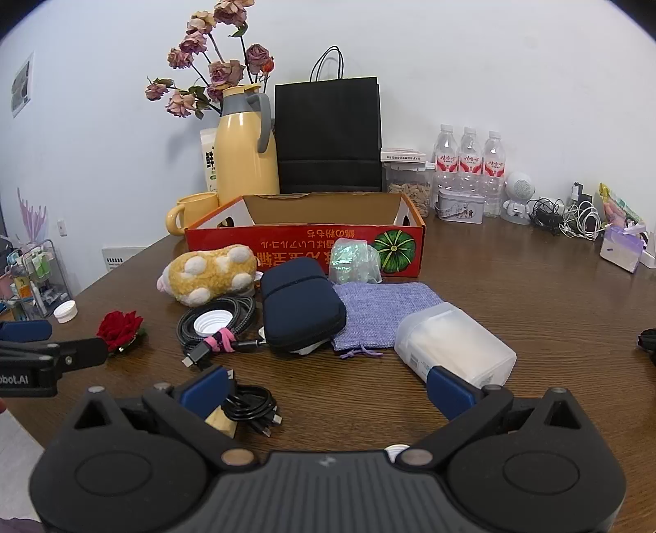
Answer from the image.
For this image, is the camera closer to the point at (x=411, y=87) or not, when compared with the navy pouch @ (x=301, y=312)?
No.

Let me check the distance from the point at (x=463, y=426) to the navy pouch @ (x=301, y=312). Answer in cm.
Around 20.2 centimeters, point to point.

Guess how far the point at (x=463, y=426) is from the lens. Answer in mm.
Roughly 66 millimeters from the viewpoint.

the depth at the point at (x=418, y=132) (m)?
Somewhere near 0.680 meters.

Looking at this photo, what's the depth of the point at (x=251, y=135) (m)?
Roughly 0.544 meters.

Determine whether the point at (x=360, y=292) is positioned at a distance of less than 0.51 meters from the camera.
Yes.

